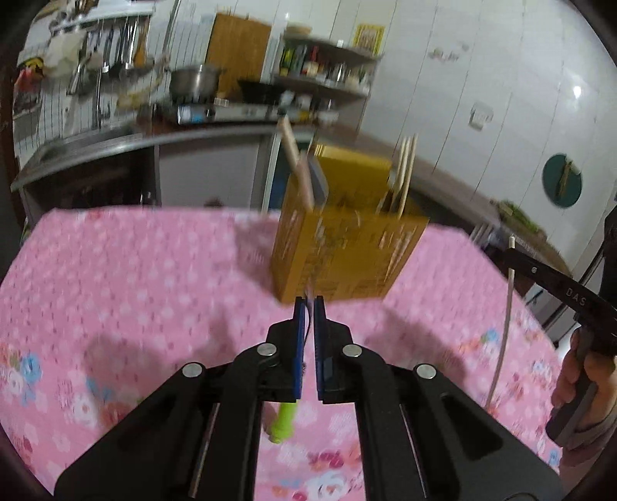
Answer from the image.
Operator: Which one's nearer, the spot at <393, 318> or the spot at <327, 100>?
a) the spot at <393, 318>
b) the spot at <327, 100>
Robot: a)
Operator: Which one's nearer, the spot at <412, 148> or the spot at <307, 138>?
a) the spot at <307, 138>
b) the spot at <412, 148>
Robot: b)
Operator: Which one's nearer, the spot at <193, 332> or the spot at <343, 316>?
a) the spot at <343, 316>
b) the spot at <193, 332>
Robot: b)
